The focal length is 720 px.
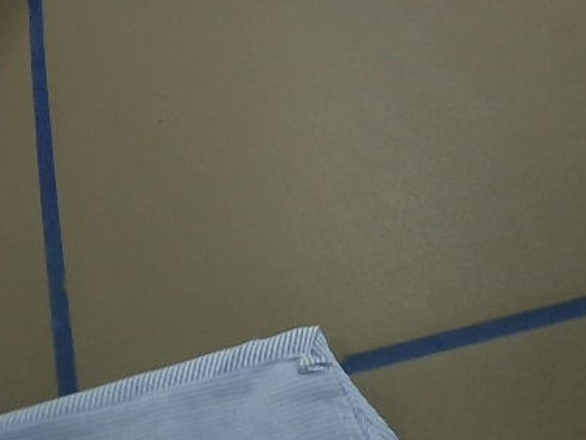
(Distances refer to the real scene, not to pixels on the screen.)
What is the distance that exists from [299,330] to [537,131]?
0.188 m

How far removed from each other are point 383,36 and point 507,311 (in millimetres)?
208

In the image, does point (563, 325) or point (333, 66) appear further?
point (333, 66)

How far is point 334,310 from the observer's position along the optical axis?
1.213ft

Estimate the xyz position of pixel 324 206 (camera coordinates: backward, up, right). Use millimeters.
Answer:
(-406, 8, 17)

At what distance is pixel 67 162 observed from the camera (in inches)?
17.17

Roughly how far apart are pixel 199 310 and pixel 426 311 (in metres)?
0.117

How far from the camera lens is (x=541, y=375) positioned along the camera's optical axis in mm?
344

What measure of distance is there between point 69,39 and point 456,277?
310mm

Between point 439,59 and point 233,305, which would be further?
point 439,59

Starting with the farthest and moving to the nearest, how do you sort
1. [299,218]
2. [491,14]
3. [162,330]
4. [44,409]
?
[491,14] → [299,218] → [162,330] → [44,409]

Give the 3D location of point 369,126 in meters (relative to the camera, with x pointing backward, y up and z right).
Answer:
(-0.437, 0.056, 0.046)

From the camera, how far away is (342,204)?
406 mm

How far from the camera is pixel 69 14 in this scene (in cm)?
51.1

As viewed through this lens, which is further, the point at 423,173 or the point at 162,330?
the point at 423,173

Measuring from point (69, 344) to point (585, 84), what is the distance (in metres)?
0.336

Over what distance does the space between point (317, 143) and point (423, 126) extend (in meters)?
0.064

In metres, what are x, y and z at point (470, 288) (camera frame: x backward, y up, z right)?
(-0.372, -0.035, 0.091)

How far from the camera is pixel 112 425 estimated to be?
335mm

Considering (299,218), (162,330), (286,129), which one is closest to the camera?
(162,330)

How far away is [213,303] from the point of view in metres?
0.375

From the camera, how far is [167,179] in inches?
16.67

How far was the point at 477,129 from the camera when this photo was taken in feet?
1.412
